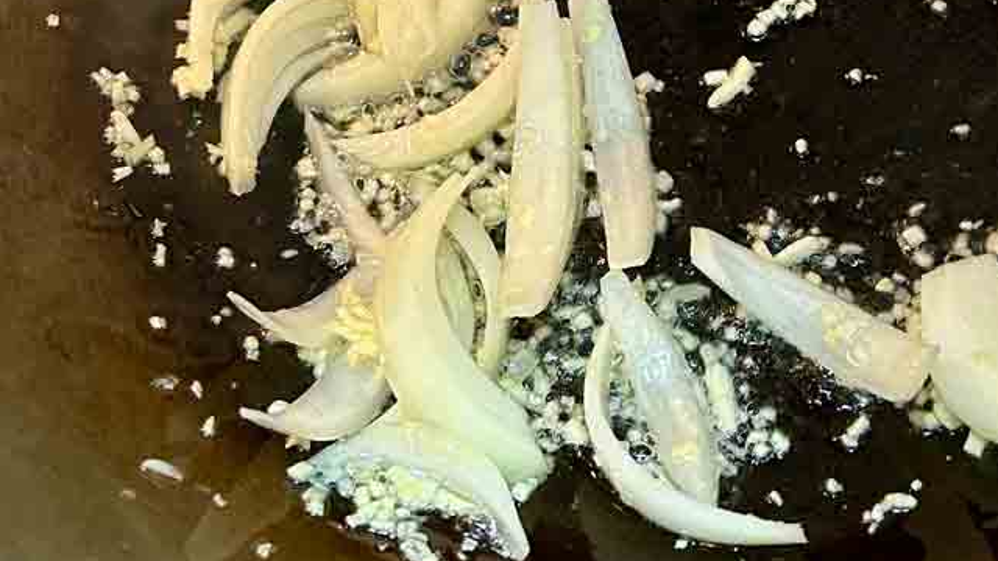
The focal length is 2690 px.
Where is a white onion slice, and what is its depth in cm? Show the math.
Location: (541, 162)
Endpoints: (534, 317), (551, 0)
Size in the image = √((551 − 534)² + (317 − 0)²) = 317 px
Real size ≈ 6.4 cm
Distance = focal length × real size ÷ size in the image = 2690 × 6.4 ÷ 317 = 54.3 cm
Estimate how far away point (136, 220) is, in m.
0.530
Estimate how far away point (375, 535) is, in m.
0.496
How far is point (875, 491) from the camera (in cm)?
51.5
